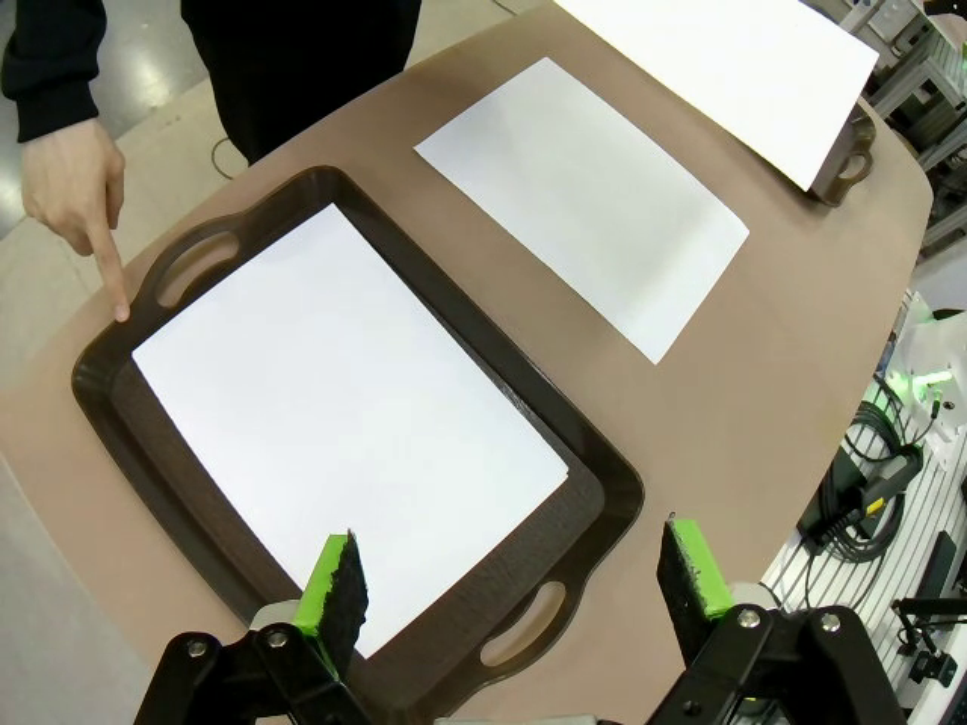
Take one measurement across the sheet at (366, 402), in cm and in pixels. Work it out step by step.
True size ≈ 21.3 cm
Edge pixels: (241, 514), (446, 332)
Size in the image = √((446 − 241)² + (514 − 332)²) = 274 px
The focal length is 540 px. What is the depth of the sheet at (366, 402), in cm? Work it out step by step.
Distance = focal length × true size / size in the image = 540 × 21.3 / 274 = 42.0 cm
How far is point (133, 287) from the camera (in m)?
0.381
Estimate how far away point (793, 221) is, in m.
0.564
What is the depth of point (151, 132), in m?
1.355
